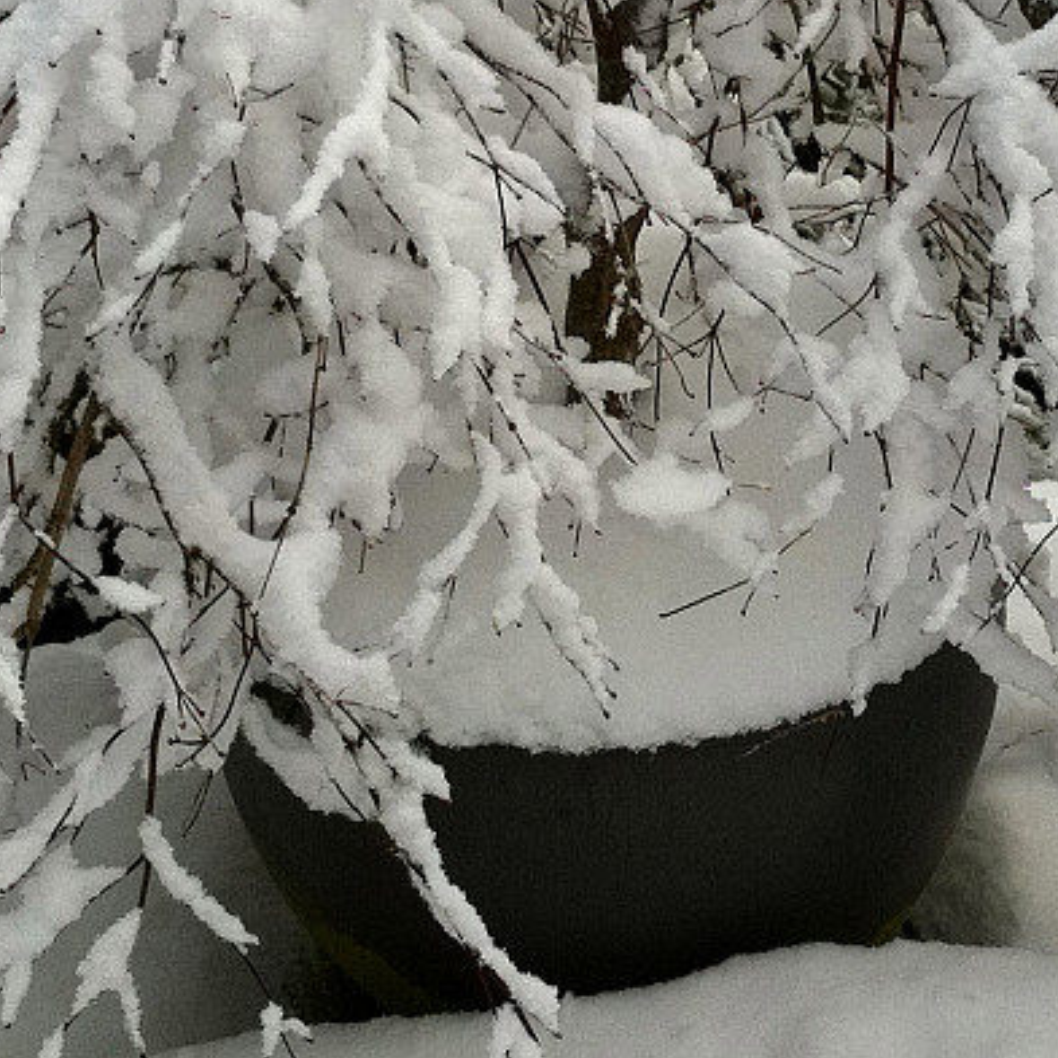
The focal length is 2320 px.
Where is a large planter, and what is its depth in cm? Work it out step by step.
Position in the image: (642, 846)
Edge pixels: (297, 905), (965, 787)
Span in the image = √((965 − 297)² + (905 − 787)²) = 678 px
Real span ≈ 48.0 cm
Depth = focal length × real span ÷ span in the image = 2320 × 48.0 ÷ 678 = 164.2 cm
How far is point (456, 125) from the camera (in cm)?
130.8
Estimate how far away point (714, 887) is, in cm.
163.8
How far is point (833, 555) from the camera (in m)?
1.616
